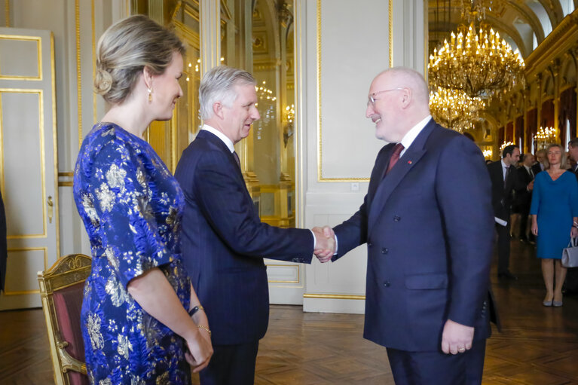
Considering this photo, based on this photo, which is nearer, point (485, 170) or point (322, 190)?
point (485, 170)

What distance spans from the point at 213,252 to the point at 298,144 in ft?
11.7

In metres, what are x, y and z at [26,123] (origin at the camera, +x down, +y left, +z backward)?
(-0.72, 2.74, -5.60)

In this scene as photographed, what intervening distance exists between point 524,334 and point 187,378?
3699 millimetres

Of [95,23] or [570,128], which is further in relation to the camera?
[570,128]

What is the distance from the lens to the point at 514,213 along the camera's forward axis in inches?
439

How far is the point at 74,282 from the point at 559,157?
5015 mm

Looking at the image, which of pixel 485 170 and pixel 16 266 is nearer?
pixel 485 170

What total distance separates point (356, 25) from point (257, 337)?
3925 millimetres

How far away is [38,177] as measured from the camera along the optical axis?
564 centimetres

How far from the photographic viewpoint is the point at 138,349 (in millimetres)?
1383

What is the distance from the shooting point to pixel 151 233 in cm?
132

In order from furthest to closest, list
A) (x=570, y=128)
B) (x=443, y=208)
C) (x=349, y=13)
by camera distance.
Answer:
(x=570, y=128)
(x=349, y=13)
(x=443, y=208)

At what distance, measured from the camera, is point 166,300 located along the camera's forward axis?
1365 mm

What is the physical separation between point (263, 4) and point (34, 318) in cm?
399

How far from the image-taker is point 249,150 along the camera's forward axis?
5.80m

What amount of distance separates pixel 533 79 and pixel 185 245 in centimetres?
1876

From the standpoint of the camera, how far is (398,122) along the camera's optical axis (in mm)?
1923

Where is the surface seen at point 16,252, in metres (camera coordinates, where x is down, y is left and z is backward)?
(0.63, 2.85, -5.60)

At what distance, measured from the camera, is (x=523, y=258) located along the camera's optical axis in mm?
8641

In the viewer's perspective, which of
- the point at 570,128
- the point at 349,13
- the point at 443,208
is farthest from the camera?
the point at 570,128

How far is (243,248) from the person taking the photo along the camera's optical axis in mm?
1883

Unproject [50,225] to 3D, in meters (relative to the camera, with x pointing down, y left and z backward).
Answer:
(0.35, 2.52, -5.67)
